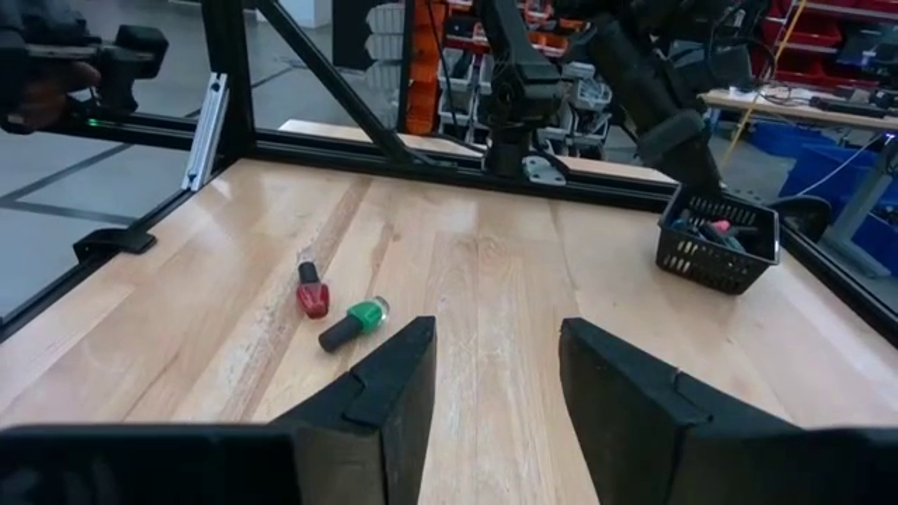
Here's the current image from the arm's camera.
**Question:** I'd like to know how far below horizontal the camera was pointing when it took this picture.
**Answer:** Approx. 32 deg.

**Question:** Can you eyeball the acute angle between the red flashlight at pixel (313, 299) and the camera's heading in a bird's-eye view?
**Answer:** Approx. 34 deg.

